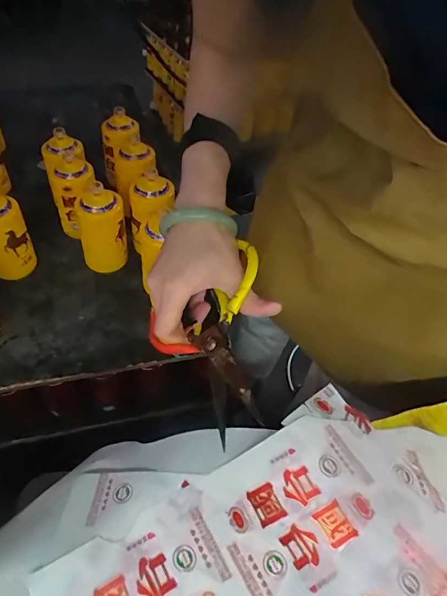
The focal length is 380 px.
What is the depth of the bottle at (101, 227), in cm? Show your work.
Edge pixels: (96, 181), (107, 273)
True size ≈ 18.5 cm
Size in the image = √((107 − 96)² + (273 − 181)²) = 93 px
Depth = focal length × true size / size in the image = 380 × 18.5 / 93 = 75.6 cm
